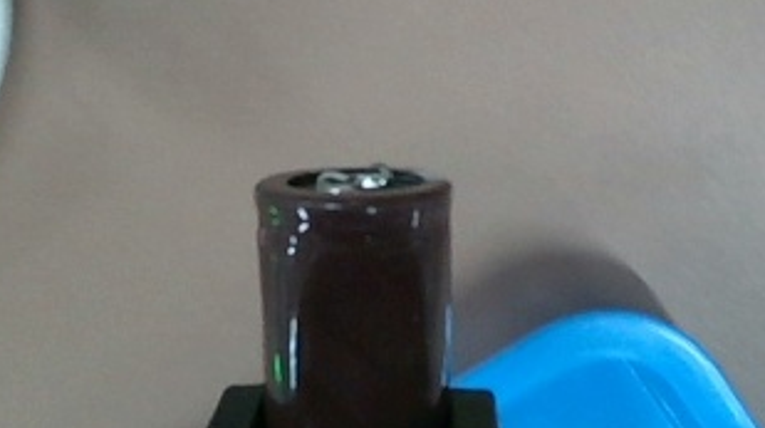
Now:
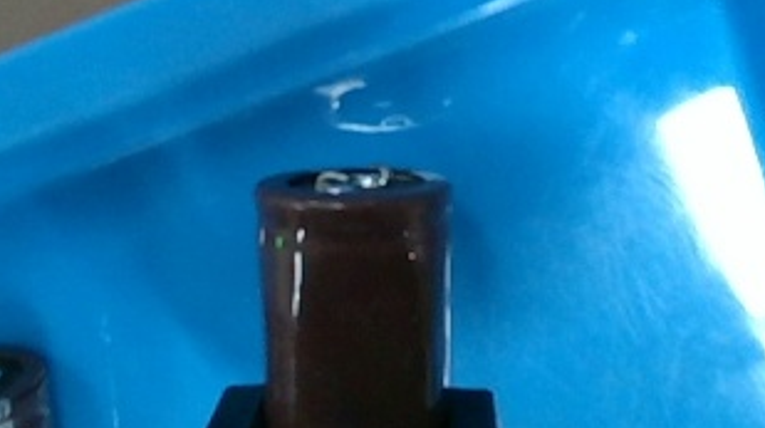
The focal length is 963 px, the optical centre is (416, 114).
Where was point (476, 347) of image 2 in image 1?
out of view
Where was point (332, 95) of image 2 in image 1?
out of view
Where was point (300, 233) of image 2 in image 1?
moved
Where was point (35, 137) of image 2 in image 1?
out of view
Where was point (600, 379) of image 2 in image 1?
out of view
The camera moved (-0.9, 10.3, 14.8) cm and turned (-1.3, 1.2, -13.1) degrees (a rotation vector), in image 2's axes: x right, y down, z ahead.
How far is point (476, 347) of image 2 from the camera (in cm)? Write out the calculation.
In image 1: out of view, so can't triangulate
Depth by eye: about 17.9 cm
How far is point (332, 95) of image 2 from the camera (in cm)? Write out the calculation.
In image 1: out of view, so can't triangulate
Depth by eye: about 16.9 cm
